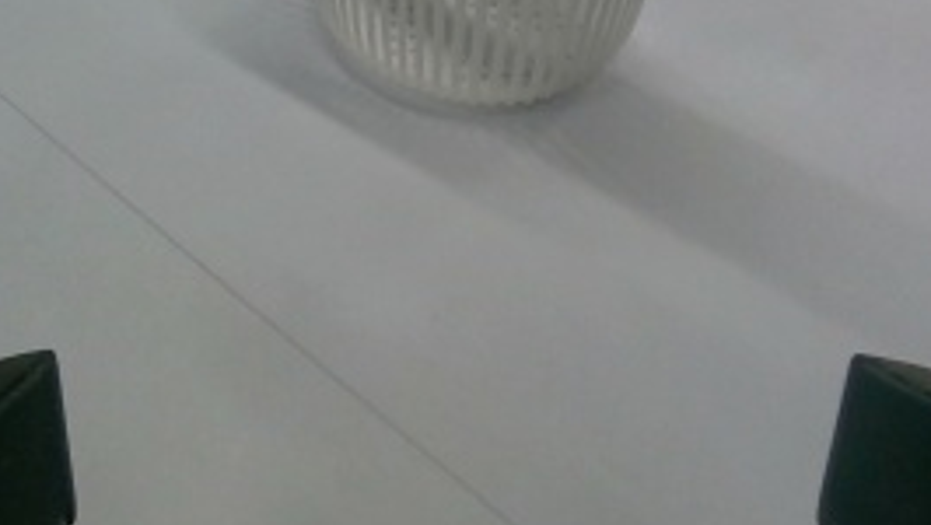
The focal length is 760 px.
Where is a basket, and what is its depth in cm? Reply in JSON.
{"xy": [481, 5], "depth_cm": 23.3}
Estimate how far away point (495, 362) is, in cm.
22.9
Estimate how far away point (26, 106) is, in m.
0.294
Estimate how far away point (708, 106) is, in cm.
27.5
